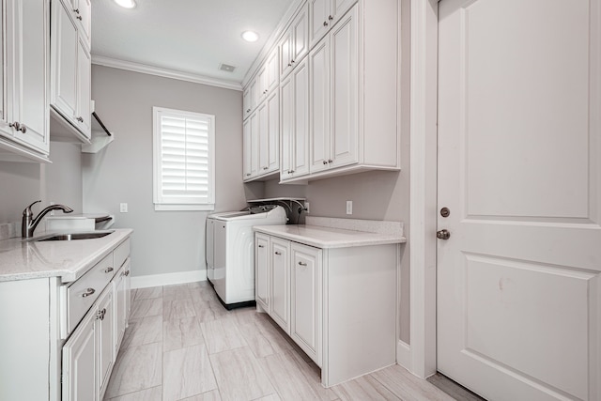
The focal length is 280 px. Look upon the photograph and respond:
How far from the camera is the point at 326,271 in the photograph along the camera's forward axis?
1.60m

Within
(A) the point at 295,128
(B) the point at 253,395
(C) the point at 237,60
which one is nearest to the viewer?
(B) the point at 253,395

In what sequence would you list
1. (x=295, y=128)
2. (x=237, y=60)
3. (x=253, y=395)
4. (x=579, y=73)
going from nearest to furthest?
1. (x=579, y=73)
2. (x=253, y=395)
3. (x=295, y=128)
4. (x=237, y=60)

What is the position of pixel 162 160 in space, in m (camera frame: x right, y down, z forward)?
(-1.82, -0.53, 3.69)

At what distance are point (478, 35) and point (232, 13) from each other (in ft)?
7.00

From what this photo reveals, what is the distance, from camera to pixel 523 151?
1.33 meters

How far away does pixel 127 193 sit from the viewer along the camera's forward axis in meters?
3.50

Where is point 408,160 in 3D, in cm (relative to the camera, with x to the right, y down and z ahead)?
(69, -26, 178)

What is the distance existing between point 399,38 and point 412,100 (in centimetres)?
48

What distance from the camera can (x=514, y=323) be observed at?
136 cm

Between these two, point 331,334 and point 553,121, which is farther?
point 331,334

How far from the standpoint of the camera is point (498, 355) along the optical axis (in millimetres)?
1427

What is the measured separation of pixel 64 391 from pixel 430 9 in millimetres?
2489

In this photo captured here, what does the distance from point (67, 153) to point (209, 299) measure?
2.09m

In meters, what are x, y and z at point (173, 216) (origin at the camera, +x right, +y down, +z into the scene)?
(-1.71, 0.21, 3.75)

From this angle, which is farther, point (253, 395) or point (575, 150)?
point (253, 395)

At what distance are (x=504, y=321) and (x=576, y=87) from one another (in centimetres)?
111

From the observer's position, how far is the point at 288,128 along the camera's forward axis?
2.65 meters

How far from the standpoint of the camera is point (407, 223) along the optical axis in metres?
1.78

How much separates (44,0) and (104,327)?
166 centimetres

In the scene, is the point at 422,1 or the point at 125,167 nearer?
the point at 422,1

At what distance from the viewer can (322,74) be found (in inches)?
82.8

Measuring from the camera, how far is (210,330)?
92.4 inches
